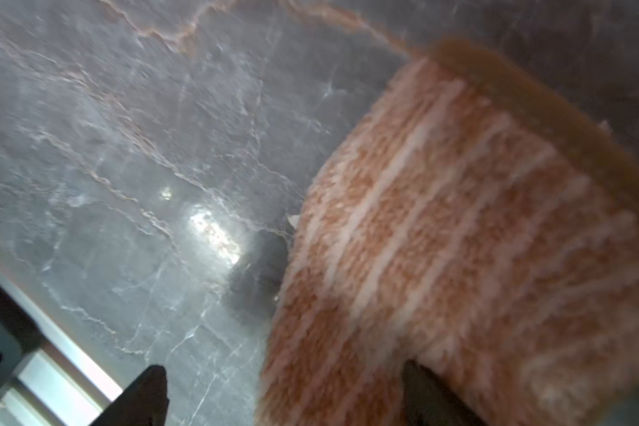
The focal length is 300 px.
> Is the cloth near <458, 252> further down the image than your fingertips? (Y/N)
N.
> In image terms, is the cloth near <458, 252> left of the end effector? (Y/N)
N
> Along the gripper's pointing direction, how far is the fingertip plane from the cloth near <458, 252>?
Around 12 millimeters forward.
